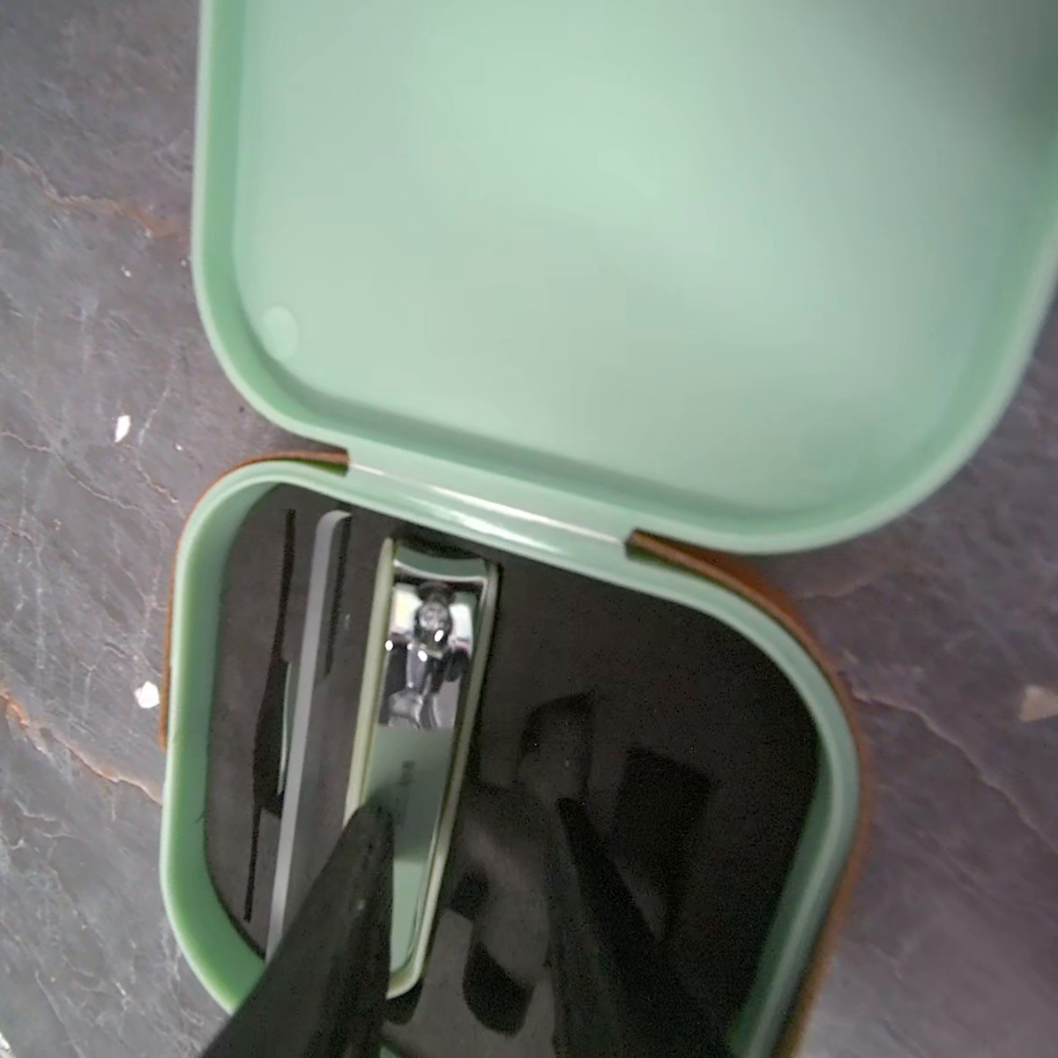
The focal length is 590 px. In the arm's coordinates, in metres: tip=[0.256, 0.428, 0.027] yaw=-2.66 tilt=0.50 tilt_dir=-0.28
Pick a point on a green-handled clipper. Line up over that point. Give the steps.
Green-handled clipper: pixel (425, 698)
Spot straight below the gripper: (479, 844)
Error right in the image ≈ -0.008 m
Error up in the image ≈ 0.024 m
Image right, in the arm's axes = (cos(yaw), sin(yaw)) = (cos(-2.66), sin(-2.66)) = (-0.886, -0.463)
Image up, in the arm's axes = (-sin(yaw), cos(yaw)) = (0.463, -0.886)
Move = error right × image right + error up × image up = -0.008 × (-0.886, -0.463) + 0.024 × (0.463, -0.886) = (0.018, -0.018) m
Target = tip + move = (0.256, 0.428) + (0.018, -0.018) = (0.274, 0.410) m
Distance to move = √(0.018² + (-0.018)²) = 0.025 m
Lined up before moving (within 0.02 m)? 0.025 ≥ 0.02, so no
